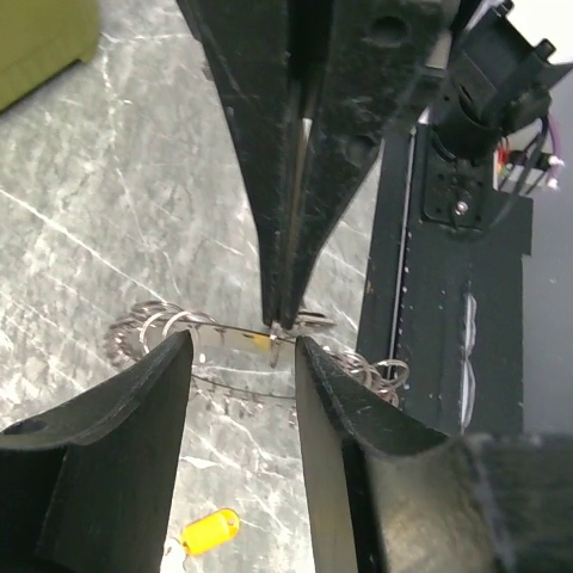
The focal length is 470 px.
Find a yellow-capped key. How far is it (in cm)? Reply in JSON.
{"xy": [213, 530], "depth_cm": 36.8}
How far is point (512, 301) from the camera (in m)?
0.441
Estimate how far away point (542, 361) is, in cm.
42.5
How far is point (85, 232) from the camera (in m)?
0.451
